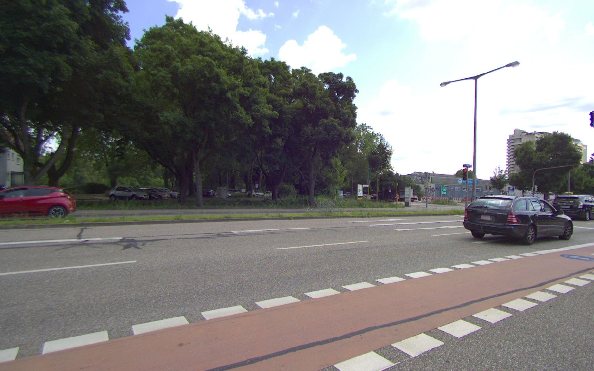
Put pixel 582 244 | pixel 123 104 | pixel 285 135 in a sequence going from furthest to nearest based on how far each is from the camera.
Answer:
pixel 285 135 > pixel 123 104 > pixel 582 244

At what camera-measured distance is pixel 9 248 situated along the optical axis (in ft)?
21.7

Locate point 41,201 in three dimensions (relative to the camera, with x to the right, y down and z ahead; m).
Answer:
(-11.00, 0.68, 13.83)

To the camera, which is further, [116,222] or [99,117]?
[99,117]

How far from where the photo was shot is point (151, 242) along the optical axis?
7.71 m

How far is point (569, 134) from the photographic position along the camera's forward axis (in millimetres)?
49966

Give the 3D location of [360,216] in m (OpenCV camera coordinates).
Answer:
(3.22, 1.51, 16.00)

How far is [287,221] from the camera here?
1283 centimetres

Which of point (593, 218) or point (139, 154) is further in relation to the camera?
point (139, 154)

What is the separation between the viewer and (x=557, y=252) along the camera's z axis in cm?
772

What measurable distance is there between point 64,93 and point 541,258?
23.3 meters

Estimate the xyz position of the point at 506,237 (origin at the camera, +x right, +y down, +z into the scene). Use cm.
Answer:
(659, 158, 987)

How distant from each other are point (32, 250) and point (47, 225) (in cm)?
438

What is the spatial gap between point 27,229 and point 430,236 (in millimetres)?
11872

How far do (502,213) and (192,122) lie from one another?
18.3 meters

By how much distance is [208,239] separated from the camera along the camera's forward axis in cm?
827

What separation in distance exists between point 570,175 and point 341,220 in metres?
66.1

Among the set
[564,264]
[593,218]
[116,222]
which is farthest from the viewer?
[593,218]

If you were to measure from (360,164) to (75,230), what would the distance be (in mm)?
64479

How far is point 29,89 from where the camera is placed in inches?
673

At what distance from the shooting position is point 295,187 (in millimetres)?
50930

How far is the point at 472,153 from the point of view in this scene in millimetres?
23423

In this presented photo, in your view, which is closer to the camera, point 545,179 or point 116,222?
point 116,222
